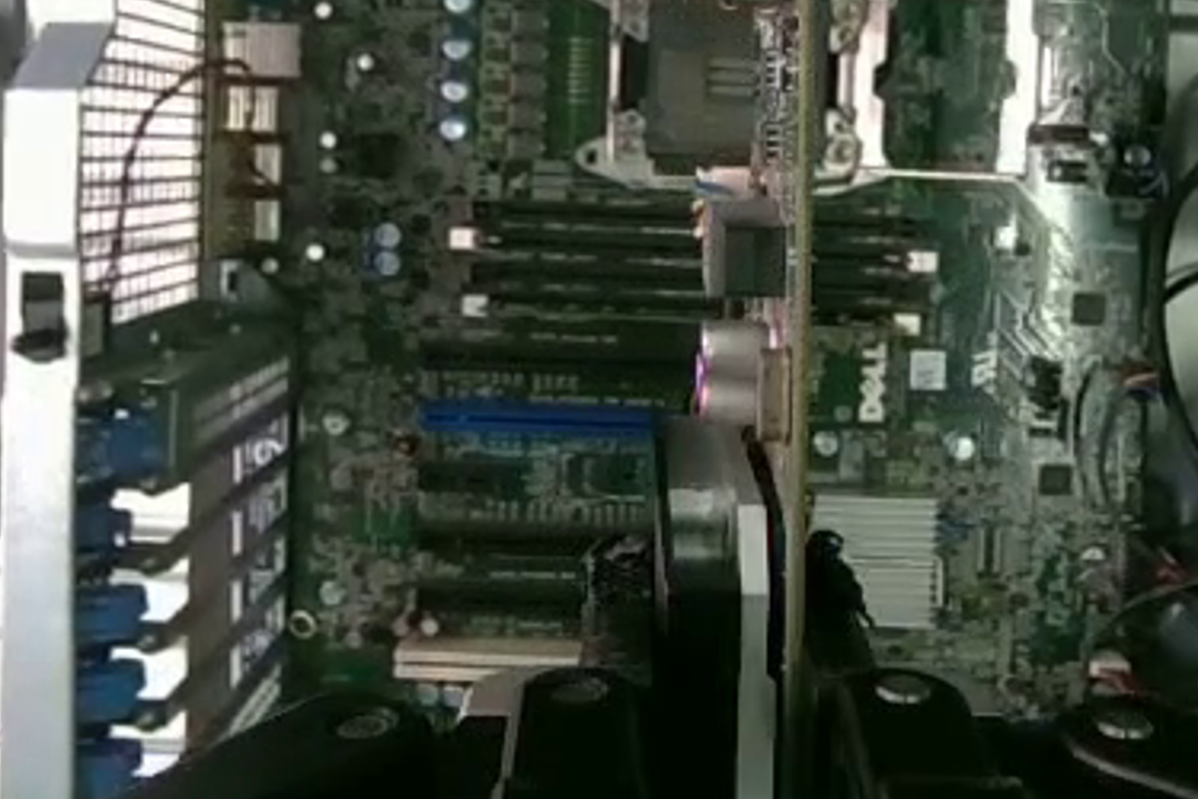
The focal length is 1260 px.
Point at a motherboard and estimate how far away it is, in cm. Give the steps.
Pixel: (490, 97)
Edge pixels: (223, 236), (1139, 272)
Apparent size = sqrt((1139 - 223)**2 + (272 - 236)**2) = 917 px
True size ~ 30.1 cm
Distance = focal length * true size / apparent size = 1260 * 30.1 / 917 = 41.4 cm
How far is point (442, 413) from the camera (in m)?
0.42
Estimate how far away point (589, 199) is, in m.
0.42
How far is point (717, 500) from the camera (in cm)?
13.7
